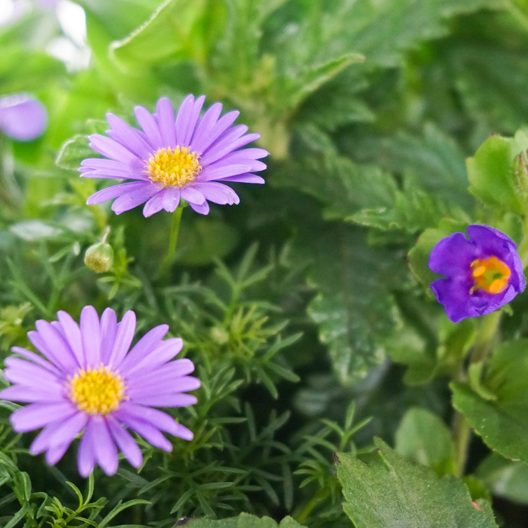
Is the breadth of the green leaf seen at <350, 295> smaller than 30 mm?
yes

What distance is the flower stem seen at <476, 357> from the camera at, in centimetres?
approx. 15.4 cm

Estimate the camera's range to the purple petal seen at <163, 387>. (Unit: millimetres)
approx. 115 mm

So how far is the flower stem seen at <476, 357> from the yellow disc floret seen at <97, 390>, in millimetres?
approx. 71 mm

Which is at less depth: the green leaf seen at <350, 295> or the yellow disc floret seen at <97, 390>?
the yellow disc floret

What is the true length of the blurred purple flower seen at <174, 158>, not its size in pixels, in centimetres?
approx. 2.8 cm

